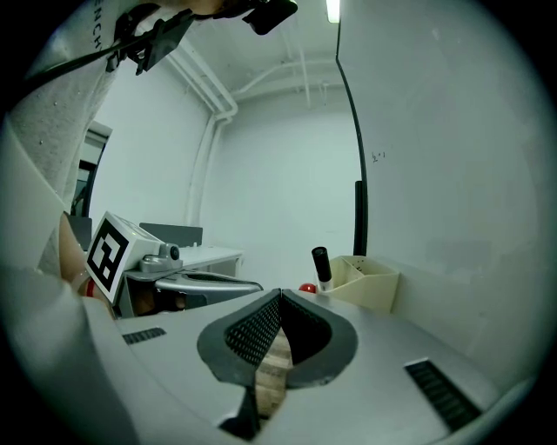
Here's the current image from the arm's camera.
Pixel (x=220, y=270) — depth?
180.6 cm

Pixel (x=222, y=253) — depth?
151.8 cm

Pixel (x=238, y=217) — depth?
180.5 cm

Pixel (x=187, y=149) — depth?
148.8 cm

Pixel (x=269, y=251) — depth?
169.0 cm

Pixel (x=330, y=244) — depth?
150.2 cm

